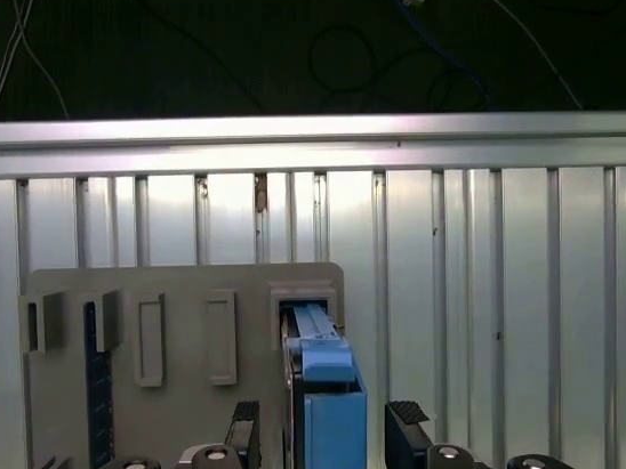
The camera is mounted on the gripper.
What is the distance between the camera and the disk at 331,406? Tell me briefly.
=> 0.15 m or so.
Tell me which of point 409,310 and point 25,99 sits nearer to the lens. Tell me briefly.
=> Point 409,310 is closest.
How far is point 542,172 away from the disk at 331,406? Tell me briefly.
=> Roughly 0.25 m.
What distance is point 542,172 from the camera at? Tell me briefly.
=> About 0.31 m from the camera.
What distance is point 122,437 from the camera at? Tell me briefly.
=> About 0.29 m from the camera.
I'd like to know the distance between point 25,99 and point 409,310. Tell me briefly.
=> 1.19 m
